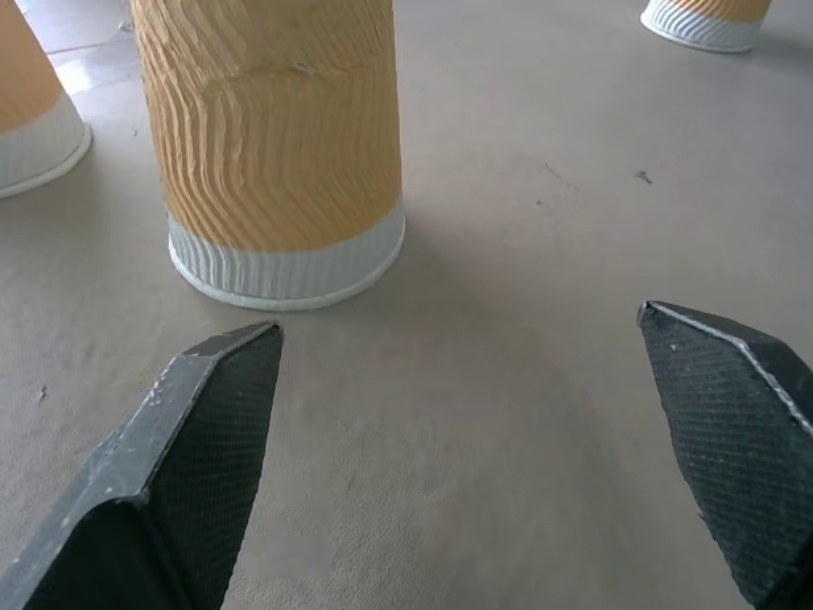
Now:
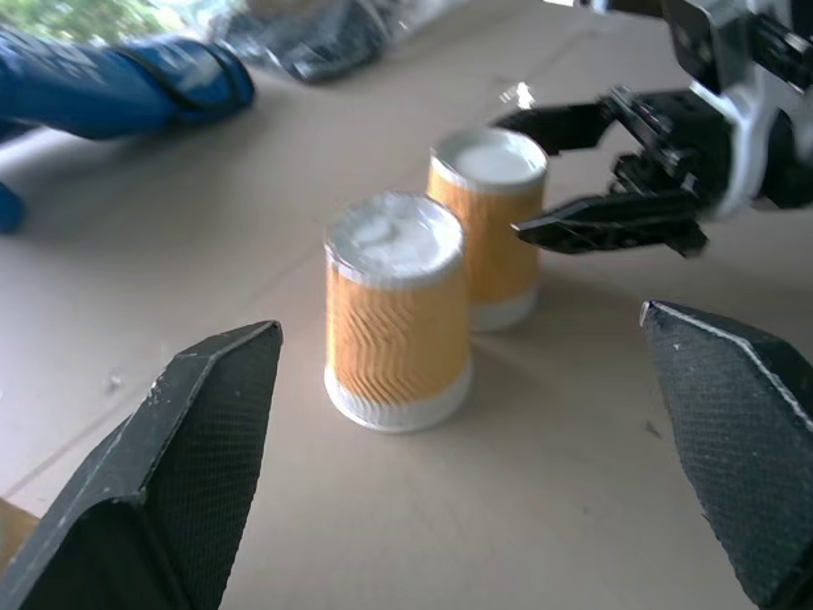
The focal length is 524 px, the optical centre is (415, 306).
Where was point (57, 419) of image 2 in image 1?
[60, 37]
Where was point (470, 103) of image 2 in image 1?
out of view
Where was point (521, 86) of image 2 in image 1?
out of view
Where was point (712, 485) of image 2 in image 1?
on the gripper
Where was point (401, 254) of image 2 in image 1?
out of view
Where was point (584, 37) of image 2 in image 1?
out of view
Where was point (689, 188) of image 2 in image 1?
out of view
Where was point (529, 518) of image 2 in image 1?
[474, 192]
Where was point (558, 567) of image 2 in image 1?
[486, 227]
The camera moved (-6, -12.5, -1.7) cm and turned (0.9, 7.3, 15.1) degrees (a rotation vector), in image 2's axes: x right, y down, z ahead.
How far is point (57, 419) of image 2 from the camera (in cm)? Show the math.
In image 1: (60, 37)
Lens distortion: small
Corrected for the turn = (60, 37) rotated by (-0.9, -7.3, -15.1) degrees = (-110, 139)
Parallax in y = 139 - 419 = -280 px
Pixels from centre = 139 - 306 = -167 px
Depth = (focal length × move down - pixels from centre × move ahead) / parallax = (524 × (-12.5) - (-167) × (-1.7)) / (-280) = (-6550 - 283.9) / (-280) = -6833.9 / (-280) = 24.4 cm
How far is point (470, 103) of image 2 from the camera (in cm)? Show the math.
In image 1: out of view, so can't triangulate
Estimated depth ≈ 46.8 cm
